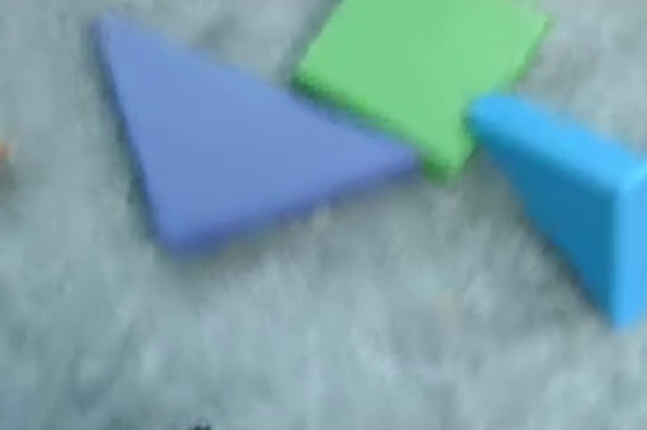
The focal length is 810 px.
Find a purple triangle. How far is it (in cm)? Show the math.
Position in the image: (237, 154)
Edge pixels: (188, 251), (263, 82)
Size in the image = √((263 − 188)² + (251 − 82)²) = 185 px
Real size ≈ 3.3 cm
Distance = focal length × real size ÷ size in the image = 810 × 3.3 ÷ 185 = 14.4 cm
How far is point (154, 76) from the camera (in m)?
0.15
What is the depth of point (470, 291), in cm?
14.8
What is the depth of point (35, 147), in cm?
15.6
